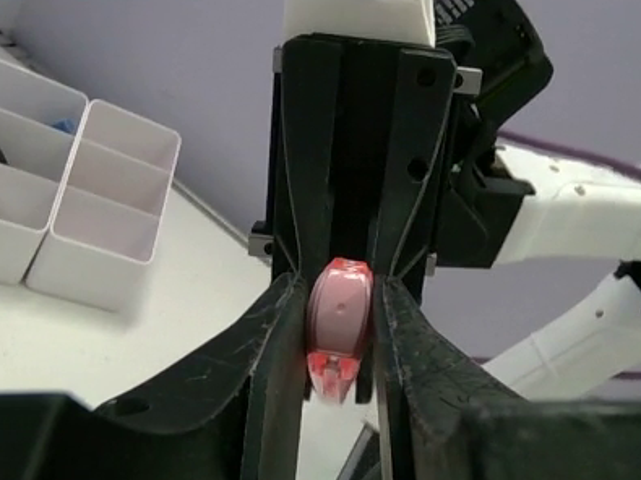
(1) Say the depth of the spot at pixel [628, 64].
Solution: approx. 66.2 centimeters
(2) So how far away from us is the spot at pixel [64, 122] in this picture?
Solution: approx. 62.9 centimeters
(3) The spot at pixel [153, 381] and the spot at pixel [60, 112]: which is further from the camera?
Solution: the spot at pixel [60, 112]
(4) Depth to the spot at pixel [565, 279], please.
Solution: approx. 78.0 centimeters
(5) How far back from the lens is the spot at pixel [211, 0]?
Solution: approx. 83.1 centimeters
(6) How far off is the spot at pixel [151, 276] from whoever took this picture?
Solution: approx. 69.4 centimeters
